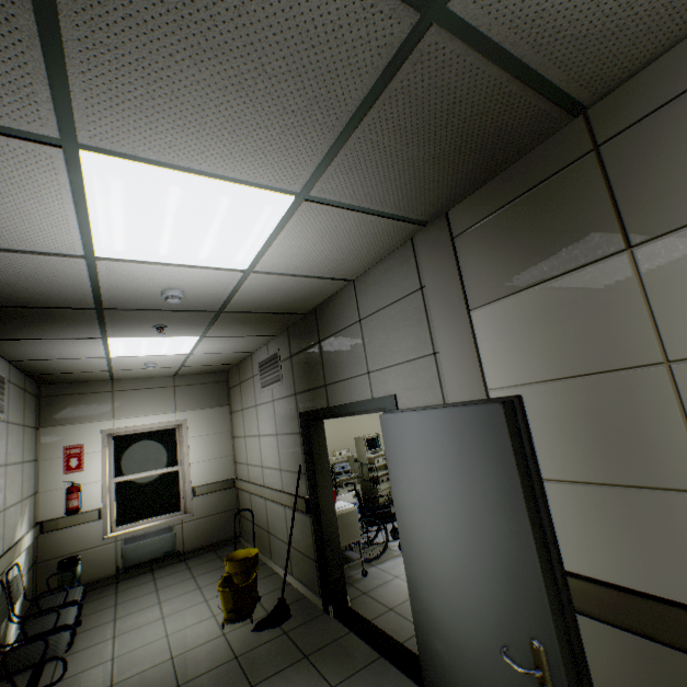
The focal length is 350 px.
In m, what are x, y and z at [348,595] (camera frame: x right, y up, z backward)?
(0.07, -2.98, -4.15)

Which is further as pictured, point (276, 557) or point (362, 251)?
point (276, 557)

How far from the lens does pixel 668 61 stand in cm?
138

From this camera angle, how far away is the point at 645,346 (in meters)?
1.46

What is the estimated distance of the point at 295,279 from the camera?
3051 millimetres

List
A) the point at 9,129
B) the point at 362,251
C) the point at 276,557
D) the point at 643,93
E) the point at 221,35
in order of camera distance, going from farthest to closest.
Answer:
the point at 276,557, the point at 362,251, the point at 643,93, the point at 9,129, the point at 221,35

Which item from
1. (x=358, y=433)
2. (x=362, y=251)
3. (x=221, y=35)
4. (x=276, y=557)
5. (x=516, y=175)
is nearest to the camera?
(x=221, y=35)

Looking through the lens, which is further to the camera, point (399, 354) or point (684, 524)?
point (399, 354)

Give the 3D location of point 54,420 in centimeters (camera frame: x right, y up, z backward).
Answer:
(-475, -126, -580)

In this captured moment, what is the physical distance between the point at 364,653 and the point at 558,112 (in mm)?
4190

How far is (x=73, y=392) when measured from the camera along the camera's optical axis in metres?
6.02

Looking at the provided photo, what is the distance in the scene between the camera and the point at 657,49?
4.42 feet

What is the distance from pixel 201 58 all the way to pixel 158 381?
6.57 m

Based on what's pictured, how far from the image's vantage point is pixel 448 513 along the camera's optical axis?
1.98 m

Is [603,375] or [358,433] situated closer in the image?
[603,375]

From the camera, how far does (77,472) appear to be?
19.0ft

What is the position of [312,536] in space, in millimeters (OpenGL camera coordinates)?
(-361, -2281, -4155)

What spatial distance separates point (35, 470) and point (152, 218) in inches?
224

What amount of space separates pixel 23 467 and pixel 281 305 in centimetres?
435

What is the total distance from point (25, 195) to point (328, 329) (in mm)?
2529

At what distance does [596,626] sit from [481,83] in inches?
96.8

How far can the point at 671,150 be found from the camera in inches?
54.2

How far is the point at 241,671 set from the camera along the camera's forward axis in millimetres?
3153
